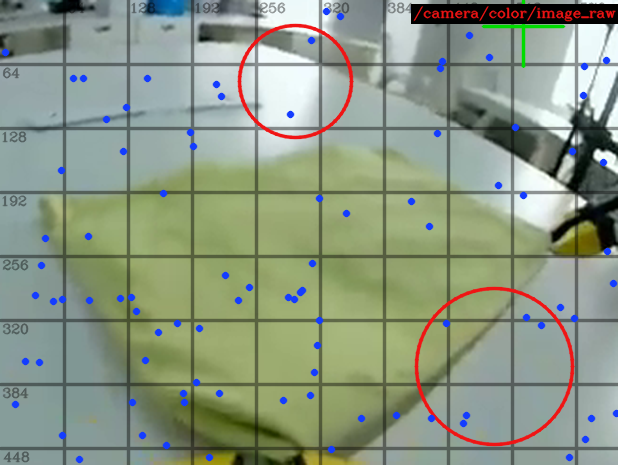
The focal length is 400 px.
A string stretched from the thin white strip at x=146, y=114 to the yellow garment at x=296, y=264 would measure 28.6 cm.
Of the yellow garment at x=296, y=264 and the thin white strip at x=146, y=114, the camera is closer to the yellow garment.
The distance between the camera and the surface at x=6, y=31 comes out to 147.7 cm.
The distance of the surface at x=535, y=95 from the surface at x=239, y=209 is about 488.1 cm.
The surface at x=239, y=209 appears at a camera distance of 25.7 cm.
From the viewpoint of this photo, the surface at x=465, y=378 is 17.9 cm away.
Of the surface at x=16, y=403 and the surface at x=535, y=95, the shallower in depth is the surface at x=16, y=403.
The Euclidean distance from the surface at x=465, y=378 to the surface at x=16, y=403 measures 19.9 cm.
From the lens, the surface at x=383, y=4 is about 383.7 cm away.
